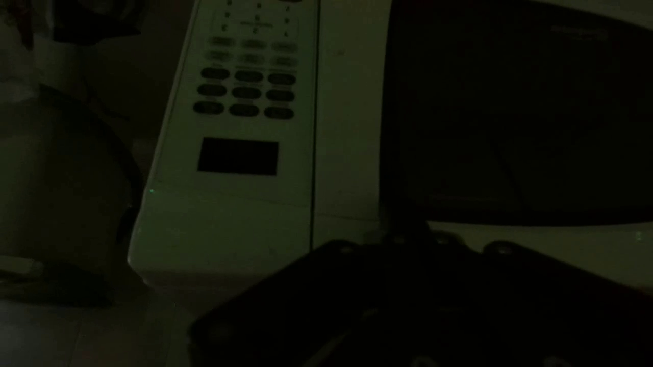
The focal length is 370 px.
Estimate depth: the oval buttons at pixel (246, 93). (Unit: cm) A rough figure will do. approx. 20 cm
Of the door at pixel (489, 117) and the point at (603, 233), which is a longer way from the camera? the door at pixel (489, 117)
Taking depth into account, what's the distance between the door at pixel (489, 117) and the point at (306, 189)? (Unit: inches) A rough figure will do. approx. 5 in
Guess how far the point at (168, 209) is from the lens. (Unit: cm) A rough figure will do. approx. 17 cm
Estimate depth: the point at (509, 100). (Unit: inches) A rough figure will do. approx. 9 in
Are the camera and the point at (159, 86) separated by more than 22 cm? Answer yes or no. yes
